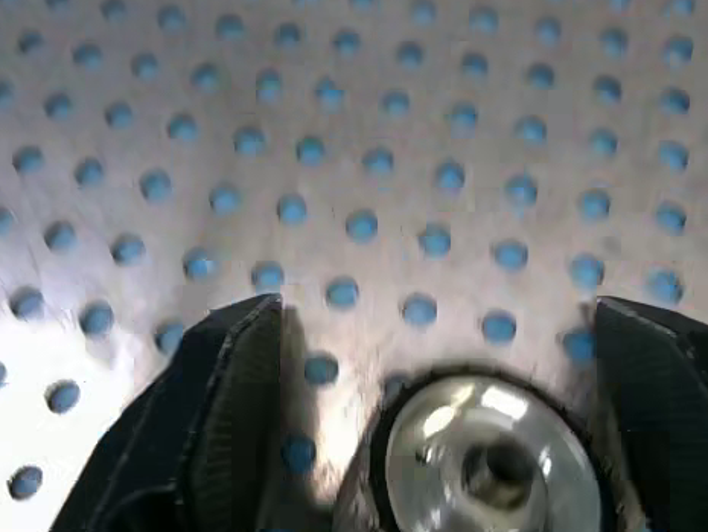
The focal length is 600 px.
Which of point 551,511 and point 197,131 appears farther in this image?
point 197,131

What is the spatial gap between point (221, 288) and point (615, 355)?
72 millimetres

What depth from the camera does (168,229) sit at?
121mm

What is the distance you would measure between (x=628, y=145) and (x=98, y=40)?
0.416ft

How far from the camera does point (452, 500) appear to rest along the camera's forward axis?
0.270 feet

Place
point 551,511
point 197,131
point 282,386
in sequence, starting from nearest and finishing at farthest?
point 551,511, point 282,386, point 197,131

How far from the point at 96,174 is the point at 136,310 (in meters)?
0.034

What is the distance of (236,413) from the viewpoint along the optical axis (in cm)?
7.5

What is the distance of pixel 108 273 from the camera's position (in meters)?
0.117

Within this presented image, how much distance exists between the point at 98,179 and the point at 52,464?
0.191ft

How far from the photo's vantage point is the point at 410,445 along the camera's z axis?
0.086 m

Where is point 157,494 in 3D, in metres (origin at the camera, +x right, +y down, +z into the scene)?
(-0.020, 0.023, 0.060)

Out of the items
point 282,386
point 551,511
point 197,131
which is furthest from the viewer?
point 197,131

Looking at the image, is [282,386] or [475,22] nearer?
[282,386]

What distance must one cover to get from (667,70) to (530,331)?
0.253 ft

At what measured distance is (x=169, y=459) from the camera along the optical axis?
2.45 inches

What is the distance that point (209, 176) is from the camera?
0.127m

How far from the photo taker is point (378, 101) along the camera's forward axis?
0.443 ft

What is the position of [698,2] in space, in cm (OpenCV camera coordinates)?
(8.8, -6.8, 14.9)

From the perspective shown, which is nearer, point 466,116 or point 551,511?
point 551,511

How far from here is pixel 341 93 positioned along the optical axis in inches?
5.36

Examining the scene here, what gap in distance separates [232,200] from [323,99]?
0.106ft

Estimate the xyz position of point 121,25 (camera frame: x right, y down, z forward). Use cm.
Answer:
(-5.8, -5.9, 14.7)
